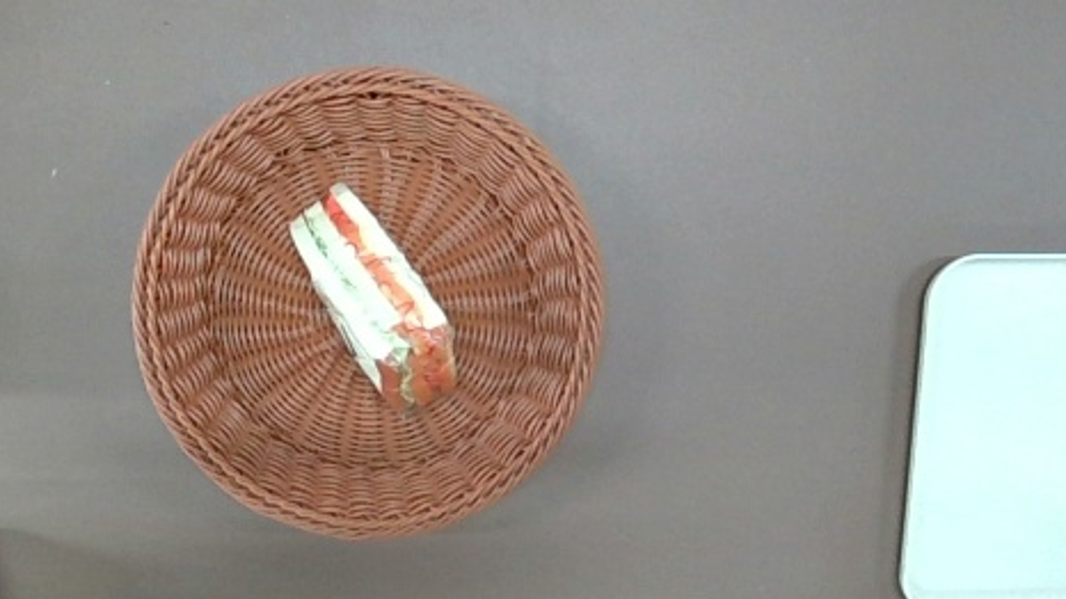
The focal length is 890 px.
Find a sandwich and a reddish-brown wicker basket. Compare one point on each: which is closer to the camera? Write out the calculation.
Sandwich: pixel (374, 298), depth ≈ 49.8 cm
Reddish-brown wicker basket: pixel (225, 408), depth ≈ 59.3 cm
Depths: 49.8 < 59.3
Answer: sandwich
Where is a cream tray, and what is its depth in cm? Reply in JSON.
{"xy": [1053, 430], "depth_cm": 63.3}
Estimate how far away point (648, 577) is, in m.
0.645
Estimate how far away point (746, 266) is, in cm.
61.1
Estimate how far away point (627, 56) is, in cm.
58.7
